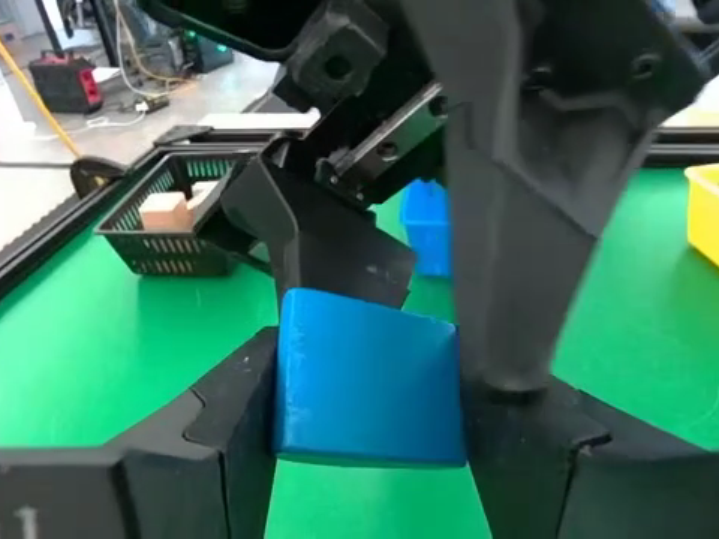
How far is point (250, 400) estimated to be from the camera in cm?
7.3

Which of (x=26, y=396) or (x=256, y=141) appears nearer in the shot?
(x=26, y=396)

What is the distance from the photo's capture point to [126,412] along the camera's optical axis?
0.29 metres

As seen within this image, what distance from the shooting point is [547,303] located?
8.7 centimetres

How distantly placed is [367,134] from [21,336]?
1.131 feet

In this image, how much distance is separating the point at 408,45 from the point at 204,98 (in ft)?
13.05

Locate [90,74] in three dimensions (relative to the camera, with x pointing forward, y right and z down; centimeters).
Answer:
(345.7, -200.9, -146.1)

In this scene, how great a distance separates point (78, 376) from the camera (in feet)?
1.03

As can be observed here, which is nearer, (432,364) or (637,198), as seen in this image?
(432,364)

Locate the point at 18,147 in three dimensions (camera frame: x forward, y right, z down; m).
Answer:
(3.113, -2.327, -0.835)

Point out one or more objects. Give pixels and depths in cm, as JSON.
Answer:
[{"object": "blue block", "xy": [369, 378], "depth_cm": 9.5}]

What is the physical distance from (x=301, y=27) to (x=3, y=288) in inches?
15.39

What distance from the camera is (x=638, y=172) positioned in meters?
0.51

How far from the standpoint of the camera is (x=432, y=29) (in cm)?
9.4

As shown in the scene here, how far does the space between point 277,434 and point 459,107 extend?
2.71 inches

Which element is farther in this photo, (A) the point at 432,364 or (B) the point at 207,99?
(B) the point at 207,99

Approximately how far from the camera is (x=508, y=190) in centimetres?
8.4

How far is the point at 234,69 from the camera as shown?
4.33 m
